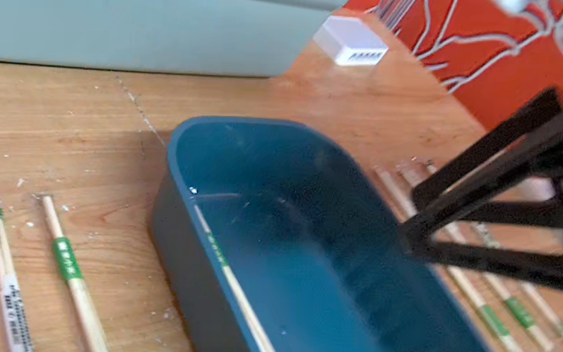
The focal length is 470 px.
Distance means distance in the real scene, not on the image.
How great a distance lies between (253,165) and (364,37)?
404mm

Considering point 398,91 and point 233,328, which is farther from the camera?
point 398,91

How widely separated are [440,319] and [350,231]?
8.0cm

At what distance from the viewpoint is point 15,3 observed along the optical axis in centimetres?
29.6

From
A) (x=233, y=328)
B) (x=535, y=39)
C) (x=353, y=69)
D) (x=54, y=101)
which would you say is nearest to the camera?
(x=233, y=328)

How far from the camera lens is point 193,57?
1.431 ft

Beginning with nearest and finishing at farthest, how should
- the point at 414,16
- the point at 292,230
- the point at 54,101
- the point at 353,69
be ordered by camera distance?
the point at 54,101, the point at 292,230, the point at 353,69, the point at 414,16

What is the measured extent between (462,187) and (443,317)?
0.120 meters

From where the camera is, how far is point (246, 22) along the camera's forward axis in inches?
17.02

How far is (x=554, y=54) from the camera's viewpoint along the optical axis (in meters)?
0.812

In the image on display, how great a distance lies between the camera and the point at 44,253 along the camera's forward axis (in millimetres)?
251

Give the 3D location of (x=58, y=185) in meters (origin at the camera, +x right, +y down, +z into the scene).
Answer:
(-0.146, 0.005, 0.288)

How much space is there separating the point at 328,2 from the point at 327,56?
189 millimetres

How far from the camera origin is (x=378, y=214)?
0.356m

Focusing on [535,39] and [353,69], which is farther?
[535,39]

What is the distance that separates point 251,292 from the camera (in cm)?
31.7

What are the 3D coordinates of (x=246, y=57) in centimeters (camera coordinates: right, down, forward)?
(-3.9, -10.6, 47.7)

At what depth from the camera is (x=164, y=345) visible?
0.259 meters

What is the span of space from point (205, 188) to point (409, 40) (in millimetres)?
673

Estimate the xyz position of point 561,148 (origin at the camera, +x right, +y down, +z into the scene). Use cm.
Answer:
(10.0, -0.8, 21.2)

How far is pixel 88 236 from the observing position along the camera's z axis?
27.7cm

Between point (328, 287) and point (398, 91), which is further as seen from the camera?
point (398, 91)

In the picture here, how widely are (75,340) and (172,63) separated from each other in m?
0.263
